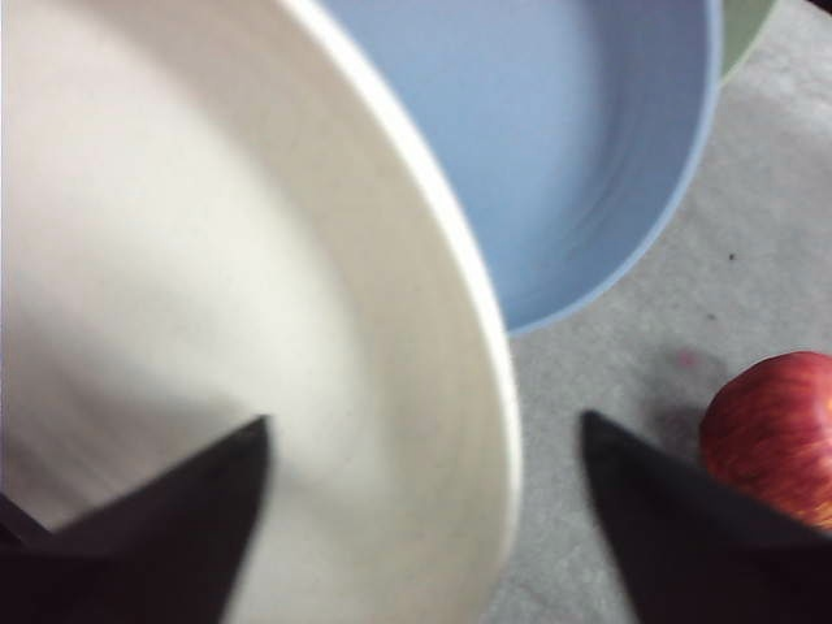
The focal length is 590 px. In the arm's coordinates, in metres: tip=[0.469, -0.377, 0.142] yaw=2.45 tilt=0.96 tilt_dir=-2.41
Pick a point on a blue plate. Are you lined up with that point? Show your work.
Blue plate: pixel (562, 111)
Where the gripper would land if it went straight down: (425, 432)
Gap right in the image: about 0.049 m
Gap up in the image: about 0.123 m
Image right, in the arm's axes = (cos(yaw), sin(yaw)) = (cos(2.45), sin(2.45)) = (-0.770, 0.638)
Image up, in the arm's axes = (-sin(yaw), cos(yaw)) = (-0.638, -0.770)
Move = gap right * image right + gap up * image up = 0.049 * (-0.770, 0.638) + 0.123 * (-0.638, -0.770) = (-0.116, -0.063) m
New position = tip + move = (0.469, -0.377) + (-0.116, -0.063) = (0.353, -0.440) m
Length of the move = sqrt((-0.116)^2 + (-0.063)^2) = 0.132 m
Lined up (within 0.02 m)? 0.132 >= 0.02, so no
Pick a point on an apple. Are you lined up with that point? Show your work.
Apple: pixel (767, 425)
Where the gripper would land if it went straight down: (425, 432)
Gap right in the image: about 0.151 m
Gap up in the image: about 0.040 m
Image right, in the arm's axes = (cos(yaw), sin(yaw)) = (cos(2.45), sin(2.45)) = (-0.770, 0.638)
Image up, in the arm's axes = (-sin(yaw), cos(yaw)) = (-0.638, -0.770)
Move = gap right * image right + gap up * image up = 0.151 * (-0.770, 0.638) + 0.040 * (-0.638, -0.770) = (-0.142, 0.066) m
New position = tip + move = (0.469, -0.377) + (-0.142, 0.066) = (0.327, -0.311) m
Length of the move = sqrt((-0.142)^2 + 0.066^2) = 0.157 m
Lined up (within 0.02 m)? 0.157 >= 0.02, so no
